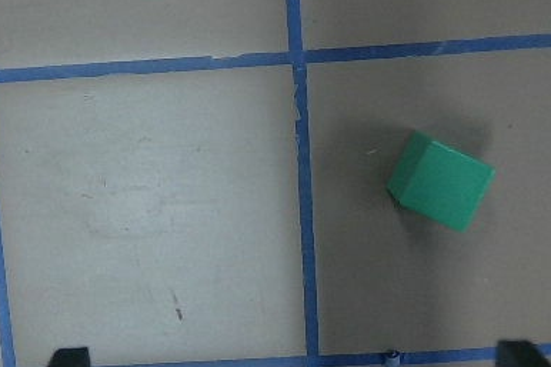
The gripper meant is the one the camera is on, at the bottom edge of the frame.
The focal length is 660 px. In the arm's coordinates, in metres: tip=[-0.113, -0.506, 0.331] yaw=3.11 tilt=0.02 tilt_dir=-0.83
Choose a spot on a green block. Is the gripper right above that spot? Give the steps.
Green block: at (437, 182)
Where the gripper would land: (264, 153)
Offset right in the picture ≈ 0.116 m
Offset up in the picture ≈ -0.014 m
Picture right, in the arm's axes = (cos(yaw), sin(yaw)) = (cos(3.11), sin(3.11)) = (-1.000, 0.032)
Picture up, in the arm's axes = (-sin(yaw), cos(yaw)) = (-0.032, -1.000)
Move = offset right · picture right + offset up · picture up = 0.116 · (-1.000, 0.032) + (-0.014) · (-0.032, -1.000) = (-0.116, 0.018) m
New position = tip + move = (-0.113, -0.506) + (-0.116, 0.018) = (-0.229, -0.488) m
Length of the move = √((-0.116)² + 0.018²) = 0.117 m
Lined up (within 0.02 m)? 0.117 ≥ 0.02, so no
